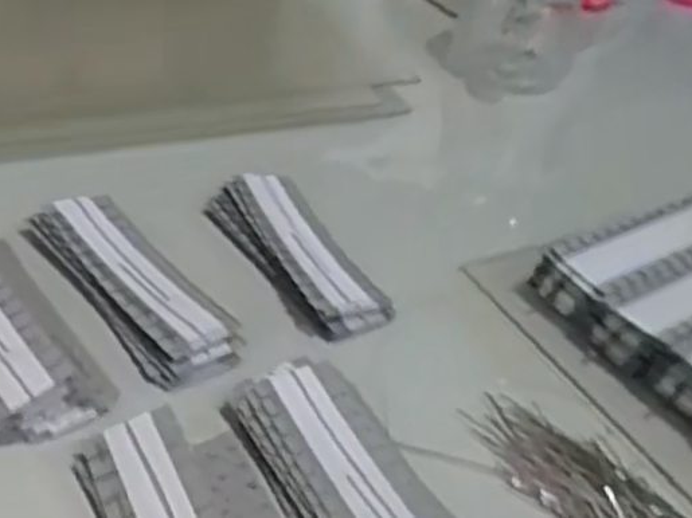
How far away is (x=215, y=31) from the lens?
94.0 cm

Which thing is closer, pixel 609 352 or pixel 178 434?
pixel 178 434

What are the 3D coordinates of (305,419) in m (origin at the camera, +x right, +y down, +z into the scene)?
(-0.017, 0.068, 0.402)

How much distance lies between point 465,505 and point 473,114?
0.39m

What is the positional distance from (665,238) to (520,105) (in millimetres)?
210

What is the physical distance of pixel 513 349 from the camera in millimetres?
468

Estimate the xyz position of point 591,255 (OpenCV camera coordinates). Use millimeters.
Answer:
(128, -2, 501)

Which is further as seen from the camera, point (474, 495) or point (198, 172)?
point (198, 172)

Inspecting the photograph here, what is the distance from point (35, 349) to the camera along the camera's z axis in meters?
0.40

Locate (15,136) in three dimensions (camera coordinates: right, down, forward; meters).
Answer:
(-0.191, -0.071, 0.540)

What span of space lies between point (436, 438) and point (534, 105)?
0.36m

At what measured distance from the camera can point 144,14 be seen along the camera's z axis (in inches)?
35.19

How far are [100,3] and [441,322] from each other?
21.07 inches

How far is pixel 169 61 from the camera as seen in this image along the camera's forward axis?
952 mm

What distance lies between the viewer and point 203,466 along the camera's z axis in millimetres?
380

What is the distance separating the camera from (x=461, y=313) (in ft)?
1.60

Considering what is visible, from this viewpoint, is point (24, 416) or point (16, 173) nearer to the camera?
point (24, 416)

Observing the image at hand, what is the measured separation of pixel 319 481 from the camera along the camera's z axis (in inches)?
14.97

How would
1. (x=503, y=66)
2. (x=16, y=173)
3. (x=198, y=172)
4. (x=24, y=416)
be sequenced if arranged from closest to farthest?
(x=24, y=416) < (x=16, y=173) < (x=198, y=172) < (x=503, y=66)

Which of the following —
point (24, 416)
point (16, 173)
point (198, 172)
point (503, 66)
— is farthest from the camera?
point (503, 66)

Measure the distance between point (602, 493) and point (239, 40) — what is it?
2.212 feet

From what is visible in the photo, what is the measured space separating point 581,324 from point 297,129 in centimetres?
23.5

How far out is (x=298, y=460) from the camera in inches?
15.30
